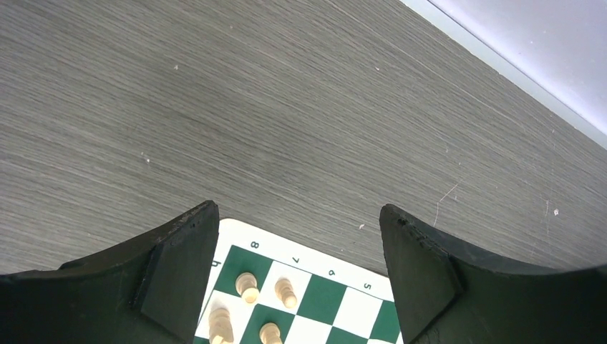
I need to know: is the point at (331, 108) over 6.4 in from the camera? yes
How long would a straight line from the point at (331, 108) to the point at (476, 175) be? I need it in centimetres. 17.7 cm
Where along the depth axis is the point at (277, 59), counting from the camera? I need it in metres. 0.254 m
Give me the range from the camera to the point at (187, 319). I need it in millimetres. 111 mm
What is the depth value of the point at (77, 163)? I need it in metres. 0.210 m
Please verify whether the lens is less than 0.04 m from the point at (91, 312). no
